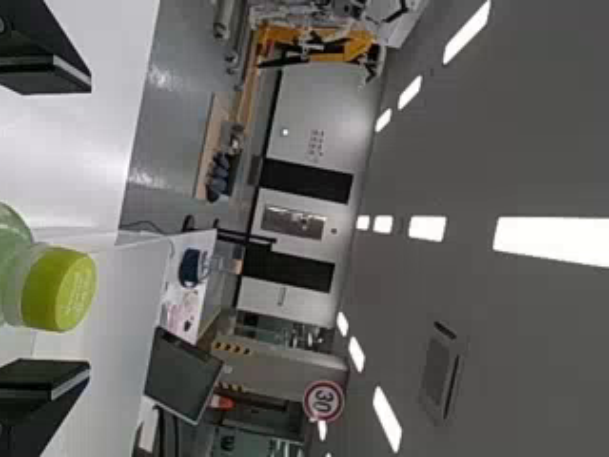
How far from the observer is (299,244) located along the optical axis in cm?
800.7

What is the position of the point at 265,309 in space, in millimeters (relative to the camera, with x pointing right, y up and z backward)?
(-764, -1566, -7949)

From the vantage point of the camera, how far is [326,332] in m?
8.440

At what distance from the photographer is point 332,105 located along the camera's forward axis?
8.036 metres

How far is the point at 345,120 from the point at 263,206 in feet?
7.836

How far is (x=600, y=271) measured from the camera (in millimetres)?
2066

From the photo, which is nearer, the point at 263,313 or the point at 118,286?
the point at 118,286

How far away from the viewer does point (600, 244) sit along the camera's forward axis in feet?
6.801

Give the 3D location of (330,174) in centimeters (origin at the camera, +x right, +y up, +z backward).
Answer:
(48.8, 105.8, -807.8)

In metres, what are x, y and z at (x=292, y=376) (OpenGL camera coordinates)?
(-0.226, -2.595, -7.235)

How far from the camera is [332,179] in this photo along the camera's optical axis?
26.537 ft

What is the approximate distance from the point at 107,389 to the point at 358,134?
27.288 ft

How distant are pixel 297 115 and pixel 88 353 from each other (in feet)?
25.231

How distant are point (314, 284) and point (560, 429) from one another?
5.987m

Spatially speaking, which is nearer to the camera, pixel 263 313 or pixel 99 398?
pixel 99 398

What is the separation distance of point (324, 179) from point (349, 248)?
1528mm

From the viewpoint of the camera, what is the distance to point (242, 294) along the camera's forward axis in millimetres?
7836

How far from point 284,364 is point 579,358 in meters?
5.686

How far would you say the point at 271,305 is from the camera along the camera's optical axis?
7.960m

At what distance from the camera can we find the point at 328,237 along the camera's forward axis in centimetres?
816.7
